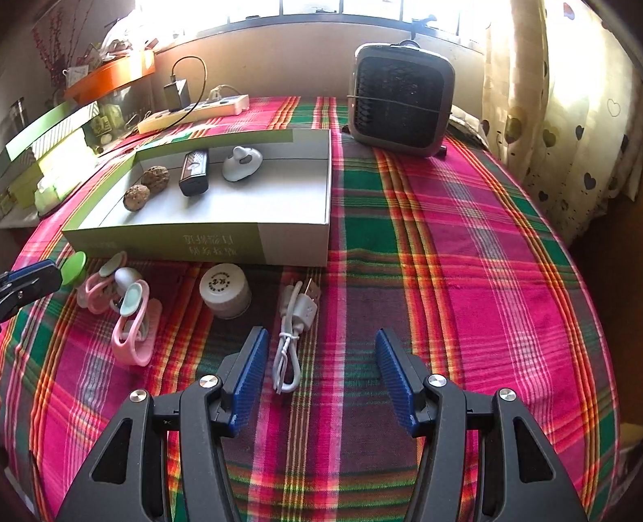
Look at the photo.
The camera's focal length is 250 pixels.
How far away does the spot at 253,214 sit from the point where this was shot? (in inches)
7.4 in
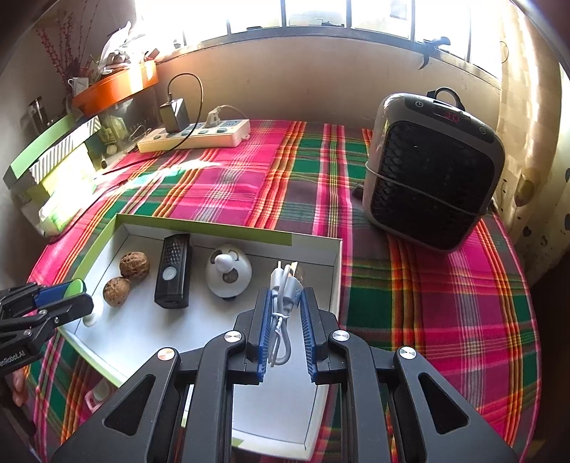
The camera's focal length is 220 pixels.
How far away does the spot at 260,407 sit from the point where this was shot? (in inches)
4.4 in
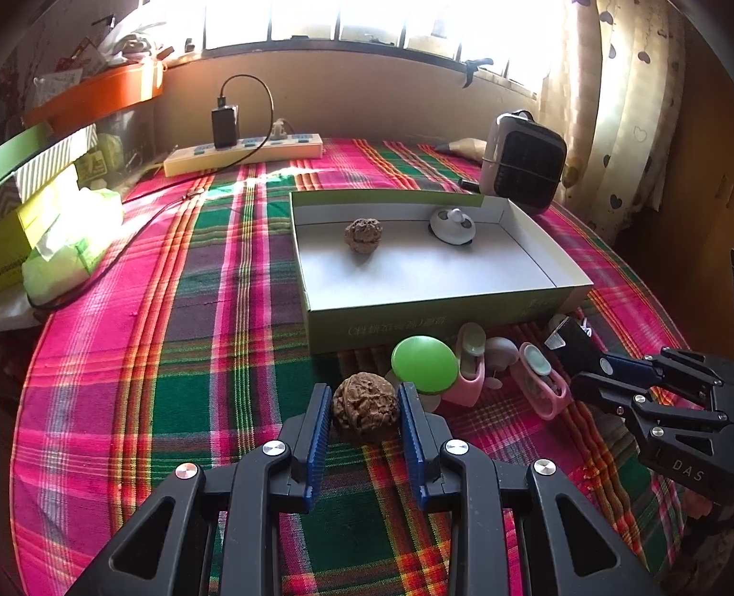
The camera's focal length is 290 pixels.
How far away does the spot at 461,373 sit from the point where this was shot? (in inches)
5.8 in
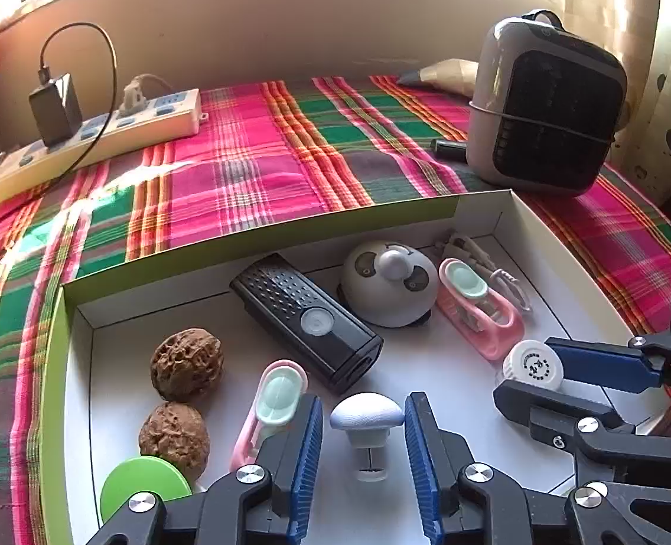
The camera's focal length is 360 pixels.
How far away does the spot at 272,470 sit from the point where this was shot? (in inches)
3.1 in
